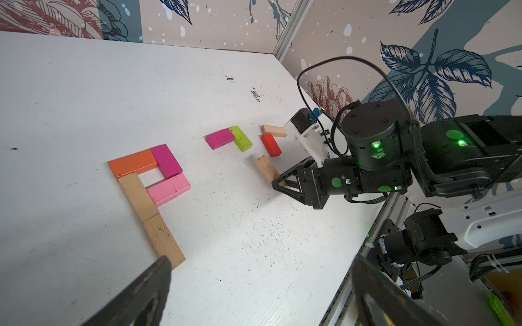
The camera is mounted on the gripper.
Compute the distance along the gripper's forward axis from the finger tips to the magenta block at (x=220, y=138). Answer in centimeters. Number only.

31.6

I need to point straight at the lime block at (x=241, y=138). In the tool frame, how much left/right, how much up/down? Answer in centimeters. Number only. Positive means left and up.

(4.4, -6.5)

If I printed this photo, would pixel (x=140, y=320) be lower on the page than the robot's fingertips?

Yes

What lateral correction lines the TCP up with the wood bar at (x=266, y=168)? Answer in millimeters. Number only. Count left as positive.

-14

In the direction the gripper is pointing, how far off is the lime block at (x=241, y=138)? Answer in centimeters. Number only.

34.2

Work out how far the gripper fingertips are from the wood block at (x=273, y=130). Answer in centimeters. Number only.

43.2

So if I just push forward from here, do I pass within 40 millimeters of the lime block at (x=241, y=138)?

No

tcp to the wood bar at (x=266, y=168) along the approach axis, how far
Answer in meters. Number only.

0.287

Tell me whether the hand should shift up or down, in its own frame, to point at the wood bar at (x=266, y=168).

down

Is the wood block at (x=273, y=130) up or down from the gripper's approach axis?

down

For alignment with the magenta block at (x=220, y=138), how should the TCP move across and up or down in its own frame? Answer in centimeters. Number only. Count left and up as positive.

(8.6, -5.6)

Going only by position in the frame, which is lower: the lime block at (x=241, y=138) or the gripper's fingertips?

The gripper's fingertips

